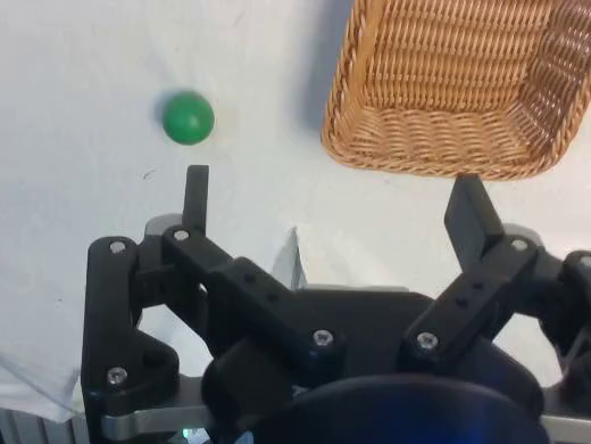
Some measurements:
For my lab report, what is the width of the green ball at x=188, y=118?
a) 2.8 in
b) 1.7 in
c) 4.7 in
b) 1.7 in
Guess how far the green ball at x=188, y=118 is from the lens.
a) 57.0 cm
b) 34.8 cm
a) 57.0 cm
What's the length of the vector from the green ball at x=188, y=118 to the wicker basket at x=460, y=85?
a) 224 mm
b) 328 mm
a) 224 mm
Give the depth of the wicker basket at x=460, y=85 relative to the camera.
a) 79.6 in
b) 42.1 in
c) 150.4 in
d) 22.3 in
d) 22.3 in
